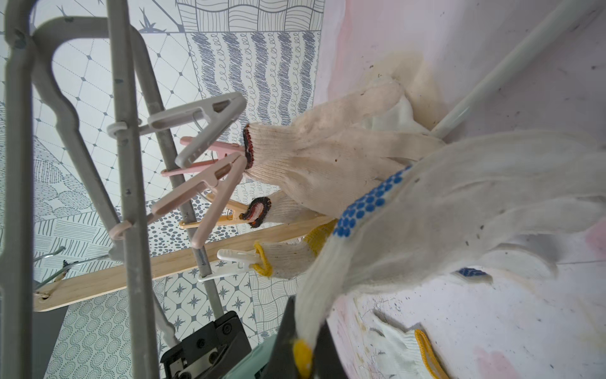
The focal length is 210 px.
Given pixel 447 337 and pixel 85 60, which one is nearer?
pixel 447 337

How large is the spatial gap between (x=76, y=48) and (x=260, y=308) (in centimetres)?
86.9

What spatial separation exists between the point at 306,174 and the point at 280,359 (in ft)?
0.484

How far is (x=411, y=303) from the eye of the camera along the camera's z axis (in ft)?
1.038

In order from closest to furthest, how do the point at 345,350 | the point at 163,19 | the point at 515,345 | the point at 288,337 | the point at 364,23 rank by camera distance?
the point at 288,337
the point at 515,345
the point at 364,23
the point at 163,19
the point at 345,350

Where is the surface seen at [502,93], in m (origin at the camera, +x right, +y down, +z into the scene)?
(0.161, -0.068, 0.168)

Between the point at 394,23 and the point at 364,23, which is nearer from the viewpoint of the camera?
the point at 394,23

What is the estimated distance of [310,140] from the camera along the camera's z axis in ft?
0.597

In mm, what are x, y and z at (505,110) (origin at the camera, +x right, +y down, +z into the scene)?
(164, -56, 168)

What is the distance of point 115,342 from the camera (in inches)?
29.49

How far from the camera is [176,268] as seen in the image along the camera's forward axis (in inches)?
10.95

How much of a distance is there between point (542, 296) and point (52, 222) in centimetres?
98.3

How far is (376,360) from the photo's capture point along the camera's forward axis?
45.6cm

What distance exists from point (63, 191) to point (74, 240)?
21.8 cm

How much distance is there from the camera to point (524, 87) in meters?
0.155

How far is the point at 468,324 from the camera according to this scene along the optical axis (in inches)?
9.20

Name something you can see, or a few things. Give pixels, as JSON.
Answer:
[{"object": "blue-dotted glove", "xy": [426, 203]}]

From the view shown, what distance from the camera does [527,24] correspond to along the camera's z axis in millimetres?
148
